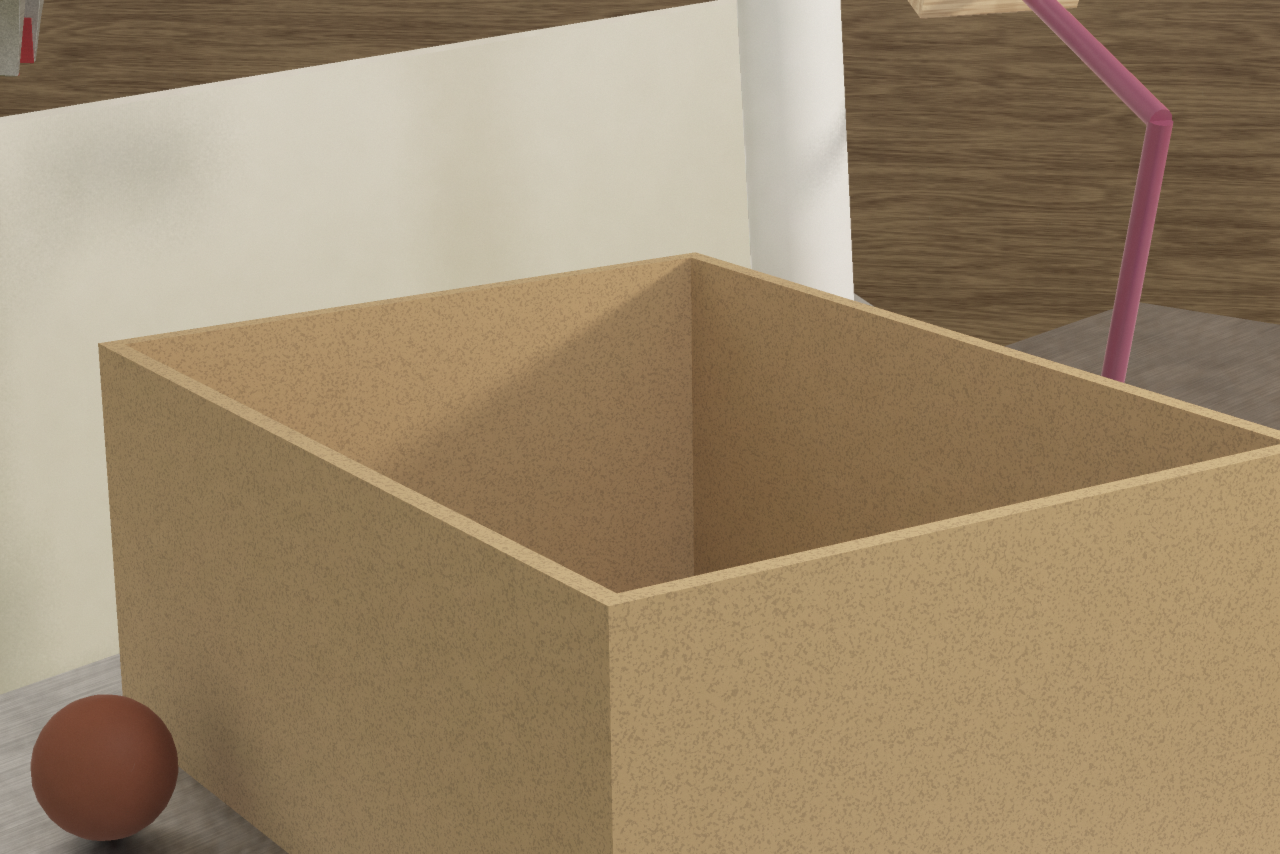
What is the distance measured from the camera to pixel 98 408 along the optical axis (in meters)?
1.668

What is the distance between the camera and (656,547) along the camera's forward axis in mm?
1325

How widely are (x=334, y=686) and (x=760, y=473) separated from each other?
1.069 feet

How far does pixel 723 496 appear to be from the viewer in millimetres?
1307

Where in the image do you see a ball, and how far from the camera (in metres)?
[104, 767], 1.053 metres

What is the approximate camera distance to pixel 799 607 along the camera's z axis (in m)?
0.870

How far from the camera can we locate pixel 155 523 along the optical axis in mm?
1132

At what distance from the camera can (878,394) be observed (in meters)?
1.190

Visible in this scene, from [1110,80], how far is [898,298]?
2279mm

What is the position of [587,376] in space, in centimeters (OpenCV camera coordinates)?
(-2.4, -2.3, 128.1)

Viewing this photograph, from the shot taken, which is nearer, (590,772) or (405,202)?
(590,772)

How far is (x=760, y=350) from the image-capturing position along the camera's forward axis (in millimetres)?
1261

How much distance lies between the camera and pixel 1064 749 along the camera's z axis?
0.948m

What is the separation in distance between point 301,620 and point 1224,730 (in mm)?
338

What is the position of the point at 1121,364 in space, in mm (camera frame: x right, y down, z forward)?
(232, -30, 1336)

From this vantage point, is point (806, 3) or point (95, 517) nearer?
point (806, 3)

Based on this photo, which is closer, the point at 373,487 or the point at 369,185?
the point at 373,487

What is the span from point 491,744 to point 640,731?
8.0cm
